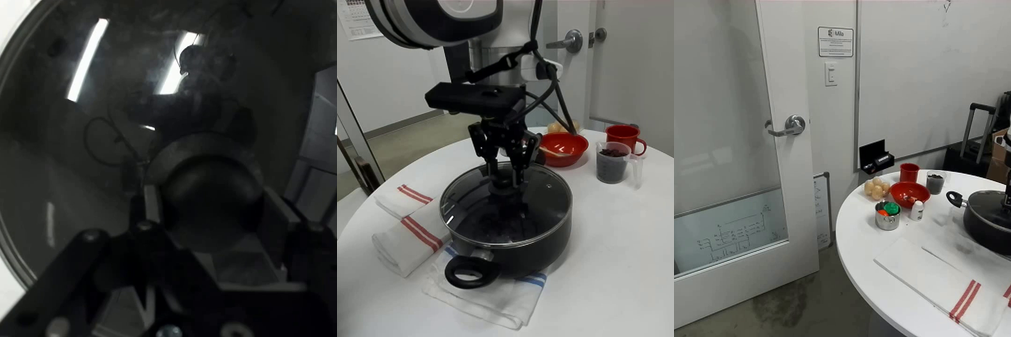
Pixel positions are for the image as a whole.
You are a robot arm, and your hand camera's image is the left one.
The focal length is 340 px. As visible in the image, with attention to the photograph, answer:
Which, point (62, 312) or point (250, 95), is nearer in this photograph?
point (62, 312)

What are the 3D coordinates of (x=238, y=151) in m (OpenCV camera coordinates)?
(0.033, -0.008, 0.167)

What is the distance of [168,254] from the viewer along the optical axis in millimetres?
102

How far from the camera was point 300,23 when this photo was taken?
0.193m

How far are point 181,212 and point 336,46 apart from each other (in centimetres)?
12.8

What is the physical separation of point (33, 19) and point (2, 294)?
0.275 metres

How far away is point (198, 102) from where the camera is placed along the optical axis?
204 mm

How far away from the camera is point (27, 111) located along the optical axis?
195 millimetres

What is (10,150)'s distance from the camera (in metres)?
0.196

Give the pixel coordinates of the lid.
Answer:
(53, 140)

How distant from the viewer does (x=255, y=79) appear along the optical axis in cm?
20.4

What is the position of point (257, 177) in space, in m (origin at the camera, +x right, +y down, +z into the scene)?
(0.041, 0.004, 0.162)

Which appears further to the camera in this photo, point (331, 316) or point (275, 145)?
point (275, 145)

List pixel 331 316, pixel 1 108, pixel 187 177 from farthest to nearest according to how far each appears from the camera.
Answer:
pixel 1 108, pixel 187 177, pixel 331 316

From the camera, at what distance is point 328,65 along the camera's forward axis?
0.199 m

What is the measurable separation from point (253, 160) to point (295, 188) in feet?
0.217

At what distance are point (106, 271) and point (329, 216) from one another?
0.523 ft

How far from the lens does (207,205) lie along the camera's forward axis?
0.511 ft
